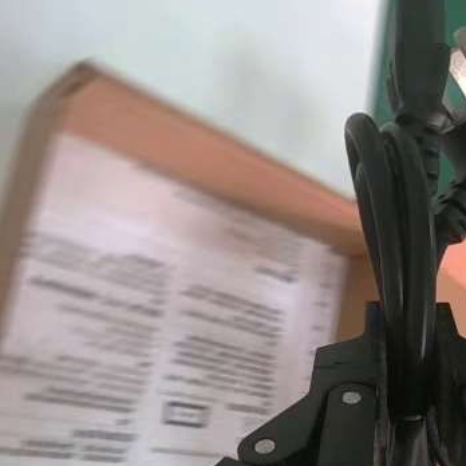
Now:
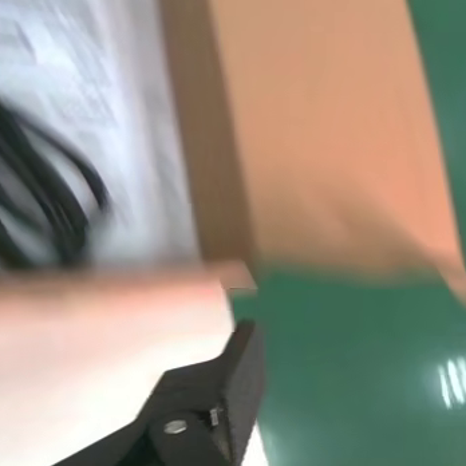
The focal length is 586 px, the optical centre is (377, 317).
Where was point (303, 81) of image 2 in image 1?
out of view
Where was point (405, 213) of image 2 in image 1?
out of view
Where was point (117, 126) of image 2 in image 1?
hidden
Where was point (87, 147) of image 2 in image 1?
out of view
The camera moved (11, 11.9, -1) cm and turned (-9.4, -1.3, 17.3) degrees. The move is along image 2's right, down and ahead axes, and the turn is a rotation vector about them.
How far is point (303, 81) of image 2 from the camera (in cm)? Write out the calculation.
In image 1: out of view, so can't triangulate
Depth by eye: about 32.2 cm
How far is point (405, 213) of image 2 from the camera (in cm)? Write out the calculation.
In image 1: out of view, so can't triangulate
Depth by eye: about 36.9 cm
